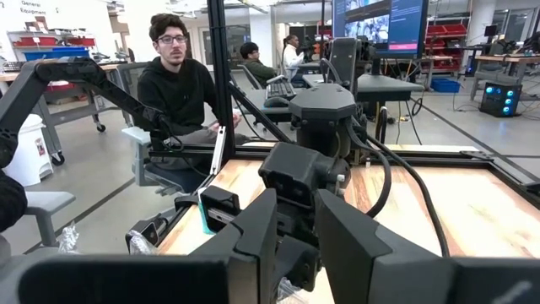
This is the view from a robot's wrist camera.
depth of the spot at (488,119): 4342 millimetres
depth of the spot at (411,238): 495 millimetres
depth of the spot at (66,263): 36 millimetres
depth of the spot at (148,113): 853 millimetres
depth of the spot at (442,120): 4382 millimetres
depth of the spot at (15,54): 3920 millimetres
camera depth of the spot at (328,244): 87 millimetres
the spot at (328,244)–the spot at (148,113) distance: 877 millimetres
